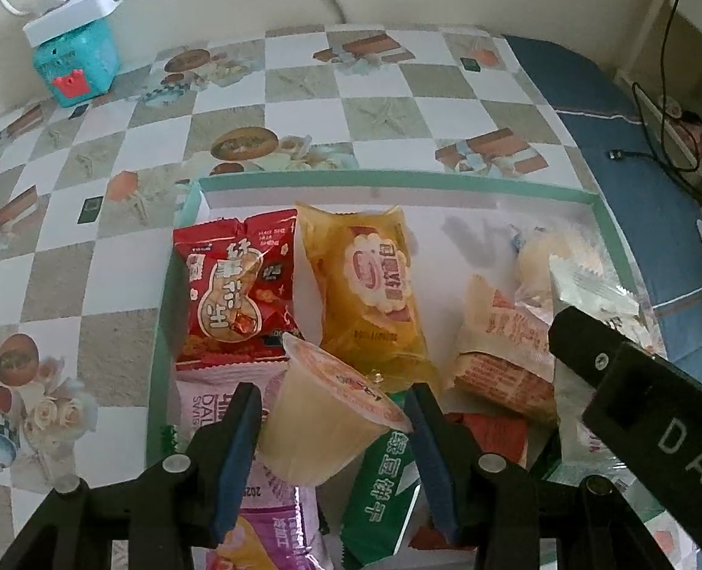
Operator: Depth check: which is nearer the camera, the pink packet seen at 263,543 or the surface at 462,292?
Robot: pink packet seen at 263,543
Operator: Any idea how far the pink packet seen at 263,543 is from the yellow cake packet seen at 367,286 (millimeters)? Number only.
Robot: 116
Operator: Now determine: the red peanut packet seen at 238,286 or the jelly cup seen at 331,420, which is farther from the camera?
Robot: red peanut packet
